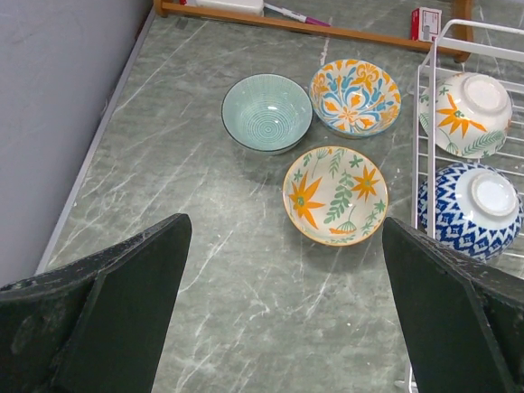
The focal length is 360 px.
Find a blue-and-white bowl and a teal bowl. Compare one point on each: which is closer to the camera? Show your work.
Blue-and-white bowl: pixel (479, 203), depth ≈ 35.9 cm
Teal bowl: pixel (266, 110), depth ≈ 46.8 cm
Comparison: 35.9 < 46.8
Answer: blue-and-white bowl
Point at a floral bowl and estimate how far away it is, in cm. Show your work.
Pixel: (334, 190)
Opposite edges: (298, 158), (373, 233)
Size in pixels = √((373 − 298)² + (233 − 158)²) = 106 px
Physical size ≈ 12.0 cm
Distance from the camera = focal length × physical size ÷ size in pixels = 360 × 12.0 ÷ 106 = 40.8 cm
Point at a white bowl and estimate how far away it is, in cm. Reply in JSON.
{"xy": [472, 101], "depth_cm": 41.3}
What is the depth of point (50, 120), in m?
0.412
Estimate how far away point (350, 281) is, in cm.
41.8
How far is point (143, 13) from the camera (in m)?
0.576
